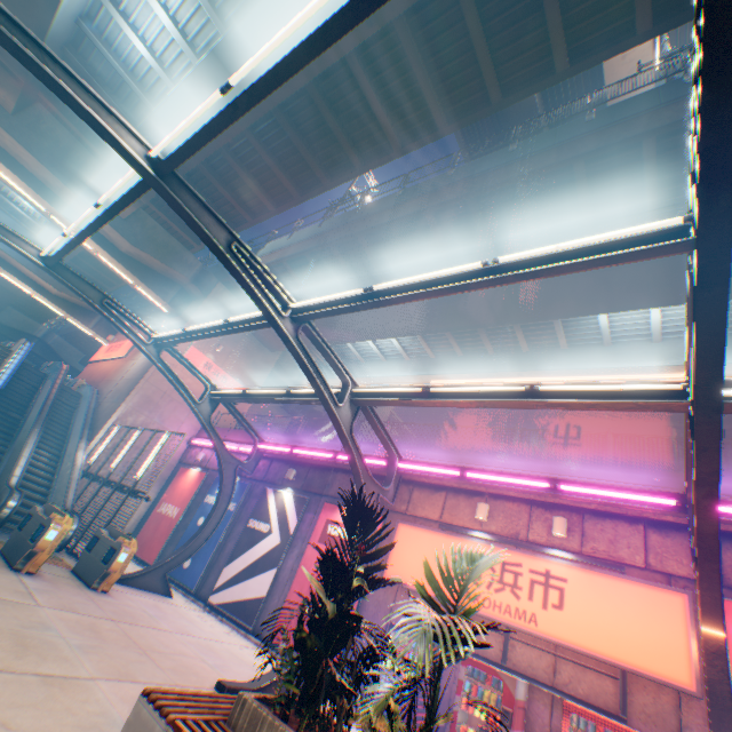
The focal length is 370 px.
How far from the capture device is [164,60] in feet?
44.2

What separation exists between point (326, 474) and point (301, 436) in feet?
9.27

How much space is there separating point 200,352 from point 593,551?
20.8 m

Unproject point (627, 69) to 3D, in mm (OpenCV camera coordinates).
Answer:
(13768, -15636, 19281)

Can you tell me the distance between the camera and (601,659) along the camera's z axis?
23.5 ft

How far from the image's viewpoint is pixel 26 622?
6133mm

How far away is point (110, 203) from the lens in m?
18.7

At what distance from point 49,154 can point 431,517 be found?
22.8 m

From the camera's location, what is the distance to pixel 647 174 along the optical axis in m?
11.0

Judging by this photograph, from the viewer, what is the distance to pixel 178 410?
2070 centimetres

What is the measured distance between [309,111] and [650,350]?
1663 cm

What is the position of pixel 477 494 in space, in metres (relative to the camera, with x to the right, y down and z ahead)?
(3.25, 3.75, 10.68)

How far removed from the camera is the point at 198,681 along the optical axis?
265 inches

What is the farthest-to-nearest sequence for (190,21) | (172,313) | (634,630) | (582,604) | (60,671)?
1. (172,313)
2. (190,21)
3. (582,604)
4. (634,630)
5. (60,671)

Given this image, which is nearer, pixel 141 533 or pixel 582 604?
pixel 582 604

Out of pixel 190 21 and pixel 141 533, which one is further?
pixel 141 533

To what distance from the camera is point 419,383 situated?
73.8 feet

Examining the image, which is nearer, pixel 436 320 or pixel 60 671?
pixel 60 671

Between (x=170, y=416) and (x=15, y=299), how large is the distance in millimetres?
29584

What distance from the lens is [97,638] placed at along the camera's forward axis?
264 inches

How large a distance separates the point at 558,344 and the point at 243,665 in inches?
675

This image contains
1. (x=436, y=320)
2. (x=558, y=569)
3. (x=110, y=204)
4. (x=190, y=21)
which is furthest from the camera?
(x=110, y=204)

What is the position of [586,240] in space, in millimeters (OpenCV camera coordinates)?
(2860, -1627, 4754)
